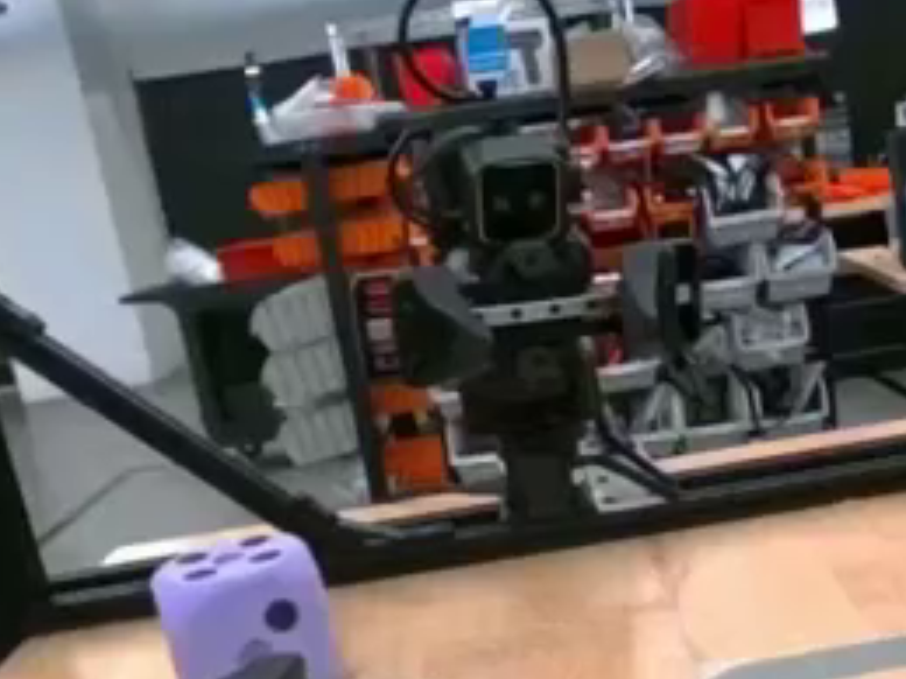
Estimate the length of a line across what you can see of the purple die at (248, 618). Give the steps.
Real size: about 8.2 cm
Opposite edges: (165, 631), (328, 606)
Apparent size = sqrt((328 - 165)^2 + (631 - 606)^2) = 165 px
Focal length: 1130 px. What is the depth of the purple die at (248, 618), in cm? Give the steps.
Depth = focal length * real size / apparent size = 1130 * 8.2 / 165 = 56.2 cm
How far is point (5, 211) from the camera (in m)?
4.761
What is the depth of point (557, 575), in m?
0.706
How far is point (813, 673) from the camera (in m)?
0.373
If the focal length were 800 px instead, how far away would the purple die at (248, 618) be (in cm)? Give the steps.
Depth = focal length * real size / apparent size = 800 * 8.2 / 165 = 39.8 cm
